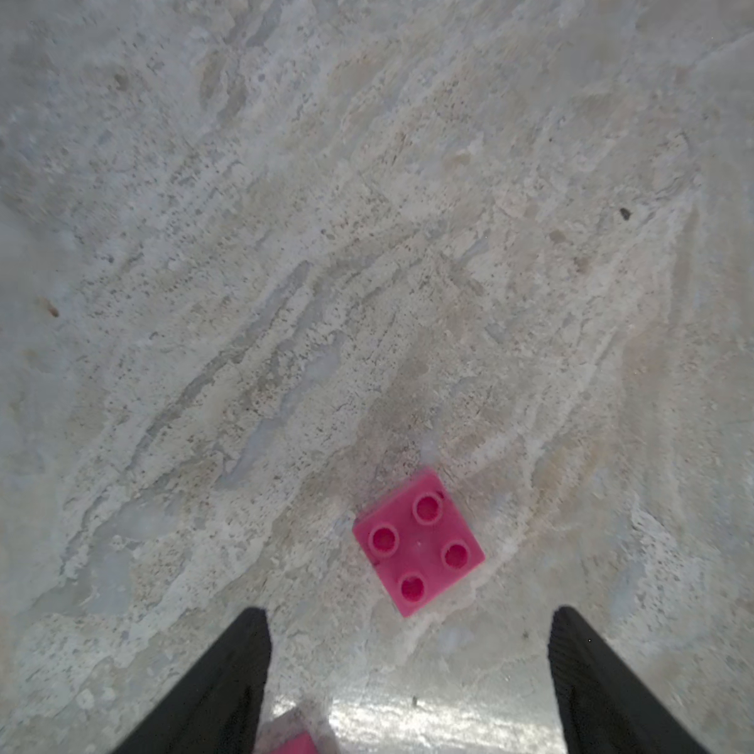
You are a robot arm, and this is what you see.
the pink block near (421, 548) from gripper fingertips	4 centimeters
